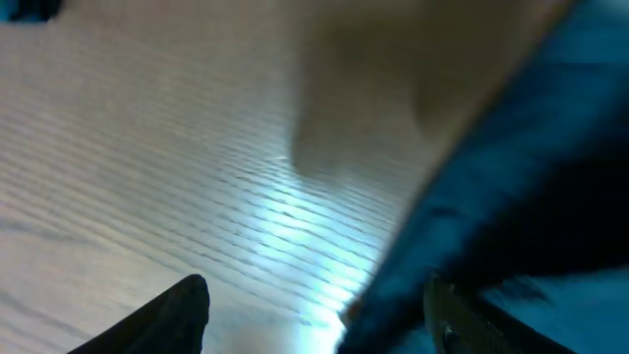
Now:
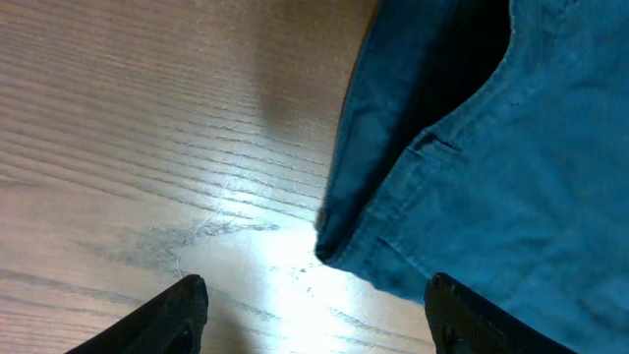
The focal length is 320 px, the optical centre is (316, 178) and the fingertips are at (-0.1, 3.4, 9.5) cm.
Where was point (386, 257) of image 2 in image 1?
out of view
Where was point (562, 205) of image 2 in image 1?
out of view
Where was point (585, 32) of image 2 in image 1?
out of view
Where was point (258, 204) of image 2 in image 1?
[307, 297]
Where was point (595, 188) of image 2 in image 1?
out of view
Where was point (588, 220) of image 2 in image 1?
out of view
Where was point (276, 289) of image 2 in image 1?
out of view
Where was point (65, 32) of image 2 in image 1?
[132, 98]
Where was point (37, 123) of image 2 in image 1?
[95, 183]
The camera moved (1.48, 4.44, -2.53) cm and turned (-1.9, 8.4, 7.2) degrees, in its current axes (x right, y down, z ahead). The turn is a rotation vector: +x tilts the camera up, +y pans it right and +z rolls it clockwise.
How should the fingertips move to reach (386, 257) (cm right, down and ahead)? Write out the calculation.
Match in image 1: out of view, so can't triangulate
Estimated depth ≈ 21.5 cm
Right of the camera = (x - centre x) × depth / focal length = (386 - 316) × 21.5 / 320 = 4.7 cm
Down from the camera = (y - centre y) × depth / focal length = (257 - 178) × 21.5 / 320 = 5.3 cm
Offset = (right, down, depth) - fingertips = (4.7, 5.3, 21.5) - (-0.1, 3.4, 9.5) = (4.8, 1.9, 12.0) cm
Between the fingers? no
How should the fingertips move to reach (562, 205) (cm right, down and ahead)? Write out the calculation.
Match in image 1: out of view, so can't triangulate
Estimated depth ≈ 21.2 cm
Right of the camera ≈ 16.5 cm
Down from the camera ≈ 1.8 cm
Offset = (right, down, depth) - fingertips = (16.5, 1.8, 21.2) - (-0.1, 3.4, 9.5) = (16.6, -1.6, 11.7) cm
Between the fingers? no
